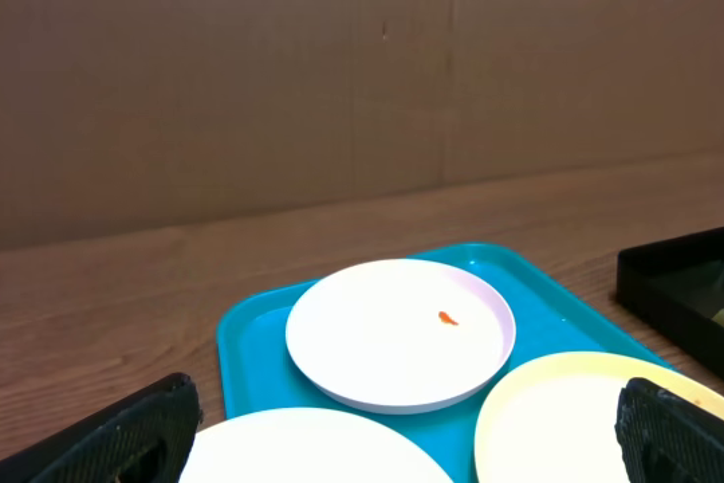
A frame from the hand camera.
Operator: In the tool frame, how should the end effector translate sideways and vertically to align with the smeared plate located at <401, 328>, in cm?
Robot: left by 0.5 centimeters, then down by 16.0 centimeters
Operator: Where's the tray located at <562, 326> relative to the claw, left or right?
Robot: right
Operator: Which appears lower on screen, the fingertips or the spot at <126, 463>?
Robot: the spot at <126, 463>
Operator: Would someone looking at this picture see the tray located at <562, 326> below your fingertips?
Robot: no
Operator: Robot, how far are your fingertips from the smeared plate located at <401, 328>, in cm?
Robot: about 28.5 centimeters
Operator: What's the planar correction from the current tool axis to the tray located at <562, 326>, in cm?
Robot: right by 13.7 centimeters, then down by 16.3 centimeters
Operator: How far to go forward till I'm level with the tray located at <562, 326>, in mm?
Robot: about 242 millimeters
